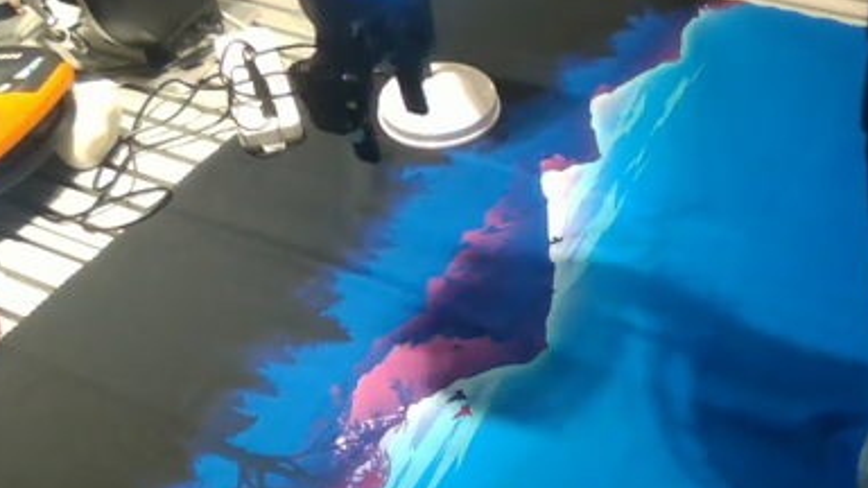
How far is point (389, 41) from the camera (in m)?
0.78
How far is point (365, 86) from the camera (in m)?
0.77
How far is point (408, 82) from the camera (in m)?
0.84
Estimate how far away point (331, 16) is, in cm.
72.3
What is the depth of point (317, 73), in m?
0.73
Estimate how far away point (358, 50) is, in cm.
75.6
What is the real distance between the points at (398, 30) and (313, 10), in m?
0.07
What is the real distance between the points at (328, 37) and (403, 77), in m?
0.11
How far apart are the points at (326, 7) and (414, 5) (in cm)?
10.4
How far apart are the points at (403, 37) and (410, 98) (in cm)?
7.1
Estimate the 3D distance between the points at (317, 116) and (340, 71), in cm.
4.1
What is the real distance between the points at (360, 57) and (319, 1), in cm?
5.4
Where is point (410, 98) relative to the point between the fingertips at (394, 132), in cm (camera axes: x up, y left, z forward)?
3.0, -1.2, 1.0
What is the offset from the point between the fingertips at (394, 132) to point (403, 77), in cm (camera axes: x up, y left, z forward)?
4.3, -0.8, -0.3
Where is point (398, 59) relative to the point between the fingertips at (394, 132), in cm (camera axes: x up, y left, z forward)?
5.5, -0.5, -1.3
